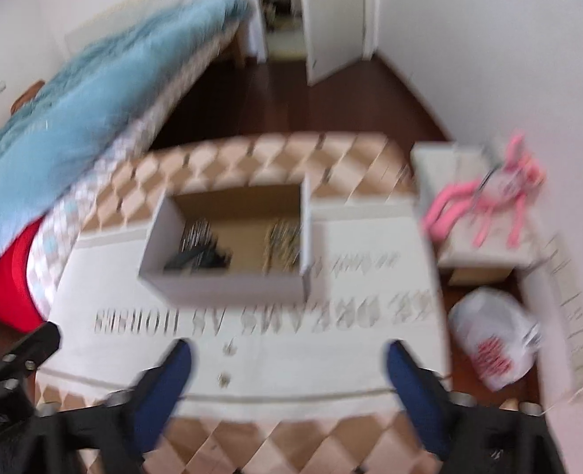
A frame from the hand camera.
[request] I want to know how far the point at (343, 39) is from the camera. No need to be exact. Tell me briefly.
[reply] The depth of the point at (343, 39) is 1525 millimetres.
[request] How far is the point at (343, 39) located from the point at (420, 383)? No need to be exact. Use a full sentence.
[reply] In the real scene, the point at (343, 39) and the point at (420, 383) are separated by 2070 millimetres, point to point.
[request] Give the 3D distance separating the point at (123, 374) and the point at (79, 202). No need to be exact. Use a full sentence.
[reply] Measured point to point, the point at (123, 374) and the point at (79, 202) are 373 millimetres apart.
